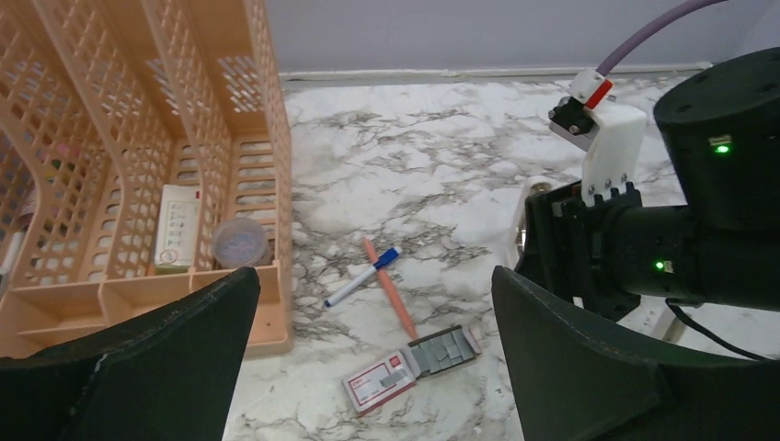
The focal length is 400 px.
Estimate the distance from the fingertips to the orange pen at column 391, row 291. Tell me briefly.
Approximately 325 mm.
